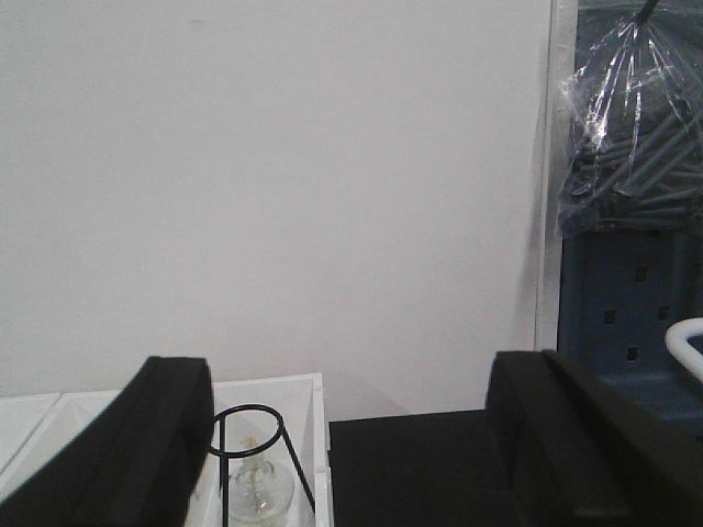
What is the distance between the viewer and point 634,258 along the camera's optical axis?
68.6 cm

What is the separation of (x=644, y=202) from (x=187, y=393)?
615 millimetres

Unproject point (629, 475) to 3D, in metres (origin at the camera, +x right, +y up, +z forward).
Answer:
(0.039, -0.032, 0.075)

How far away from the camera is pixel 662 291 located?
0.70m

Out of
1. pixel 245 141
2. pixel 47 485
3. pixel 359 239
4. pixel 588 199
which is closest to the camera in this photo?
pixel 47 485

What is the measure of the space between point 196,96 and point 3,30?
0.712 ft

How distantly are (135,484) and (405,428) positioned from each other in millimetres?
706

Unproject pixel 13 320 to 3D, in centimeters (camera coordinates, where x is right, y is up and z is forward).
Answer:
(-43.1, -9.4, 70.0)

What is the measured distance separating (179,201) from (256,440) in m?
0.30

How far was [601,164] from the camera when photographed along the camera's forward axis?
591 mm

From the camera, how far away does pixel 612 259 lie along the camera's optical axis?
2.245ft

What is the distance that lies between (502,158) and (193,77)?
38.2 cm

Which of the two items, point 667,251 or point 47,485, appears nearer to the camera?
point 47,485

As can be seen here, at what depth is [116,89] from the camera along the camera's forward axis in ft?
2.05

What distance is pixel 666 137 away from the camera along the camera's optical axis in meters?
0.59

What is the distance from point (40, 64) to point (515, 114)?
55.4cm

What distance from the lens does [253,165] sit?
2.158 ft

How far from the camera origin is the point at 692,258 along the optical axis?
690mm

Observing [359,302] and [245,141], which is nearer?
[245,141]

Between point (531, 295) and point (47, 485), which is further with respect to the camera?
point (531, 295)

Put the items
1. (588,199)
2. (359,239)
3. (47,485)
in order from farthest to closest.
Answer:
(359,239) > (588,199) > (47,485)

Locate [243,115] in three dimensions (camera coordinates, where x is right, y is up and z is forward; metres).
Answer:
(-0.126, 0.155, 0.641)

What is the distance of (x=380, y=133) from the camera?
0.66 metres
